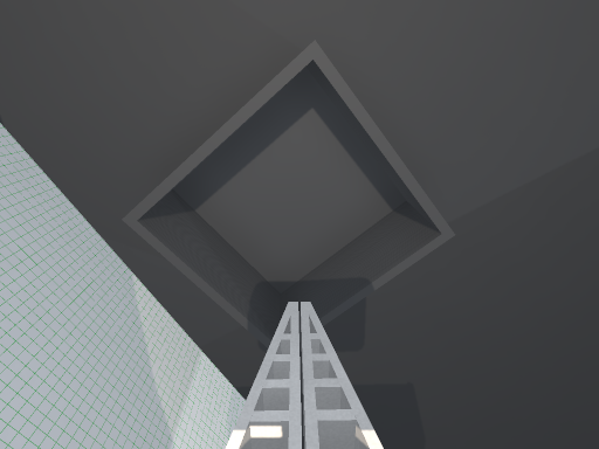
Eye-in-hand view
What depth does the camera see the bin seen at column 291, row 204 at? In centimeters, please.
around 32.2 centimeters
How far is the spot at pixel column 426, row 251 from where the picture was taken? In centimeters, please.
around 25.5 centimeters
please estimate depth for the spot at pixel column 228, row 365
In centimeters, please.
around 39.8 centimeters
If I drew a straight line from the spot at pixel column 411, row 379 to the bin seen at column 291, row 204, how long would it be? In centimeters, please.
around 27.2 centimeters
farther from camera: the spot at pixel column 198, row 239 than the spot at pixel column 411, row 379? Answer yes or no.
no
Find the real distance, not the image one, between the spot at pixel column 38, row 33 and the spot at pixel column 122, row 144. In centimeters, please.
around 9.9 centimeters
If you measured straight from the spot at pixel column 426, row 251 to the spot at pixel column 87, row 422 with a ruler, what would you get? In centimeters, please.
around 62.9 centimeters
